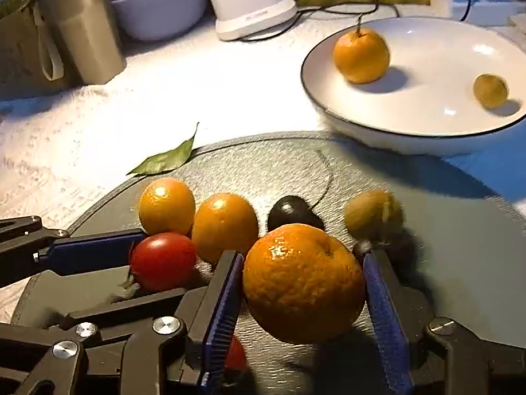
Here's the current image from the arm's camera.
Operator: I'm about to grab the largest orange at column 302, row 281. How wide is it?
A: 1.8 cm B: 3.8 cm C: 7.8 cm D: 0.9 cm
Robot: B
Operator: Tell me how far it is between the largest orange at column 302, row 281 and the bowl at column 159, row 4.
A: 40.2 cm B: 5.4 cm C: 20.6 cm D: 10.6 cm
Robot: A
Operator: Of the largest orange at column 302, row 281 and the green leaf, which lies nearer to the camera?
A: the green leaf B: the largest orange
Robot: B
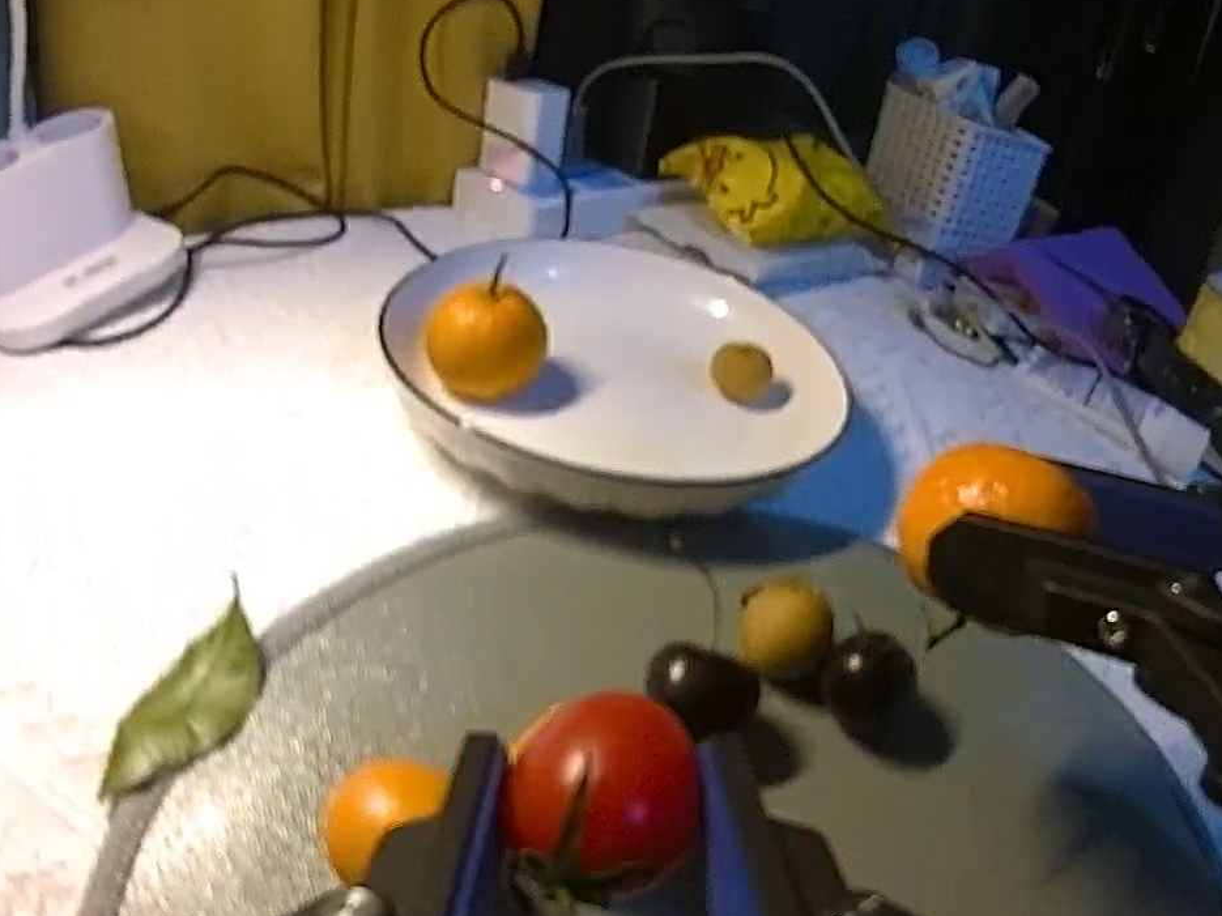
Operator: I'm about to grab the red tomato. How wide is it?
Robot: 2.8 cm
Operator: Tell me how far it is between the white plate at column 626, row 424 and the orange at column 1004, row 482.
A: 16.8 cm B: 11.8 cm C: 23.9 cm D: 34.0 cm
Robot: A
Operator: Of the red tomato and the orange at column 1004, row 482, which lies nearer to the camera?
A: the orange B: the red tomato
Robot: B
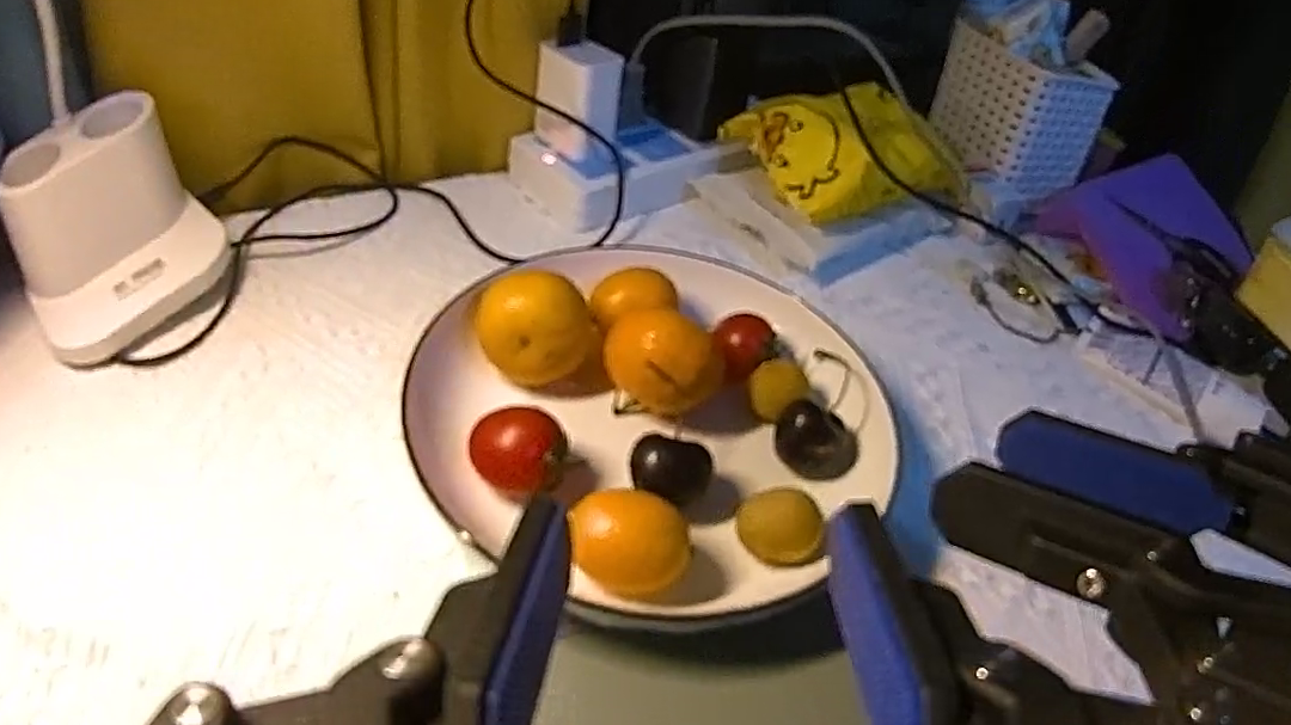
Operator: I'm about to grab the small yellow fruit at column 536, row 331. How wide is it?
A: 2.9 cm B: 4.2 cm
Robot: B
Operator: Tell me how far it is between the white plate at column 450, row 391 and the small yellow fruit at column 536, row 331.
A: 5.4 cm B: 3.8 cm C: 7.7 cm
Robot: B
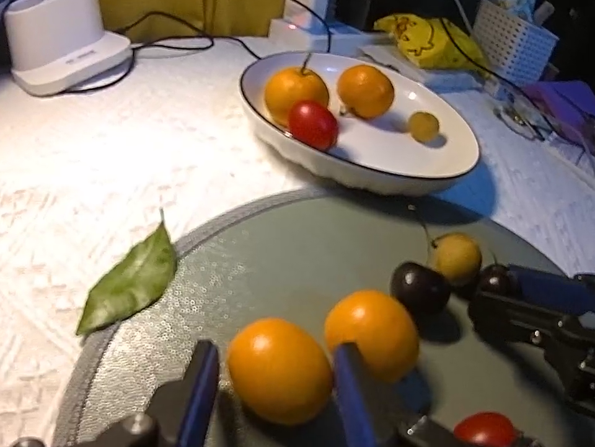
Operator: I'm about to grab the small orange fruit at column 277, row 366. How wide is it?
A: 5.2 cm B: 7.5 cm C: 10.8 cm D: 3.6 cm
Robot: D
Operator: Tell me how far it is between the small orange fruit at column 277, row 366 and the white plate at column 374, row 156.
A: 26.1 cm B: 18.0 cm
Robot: B
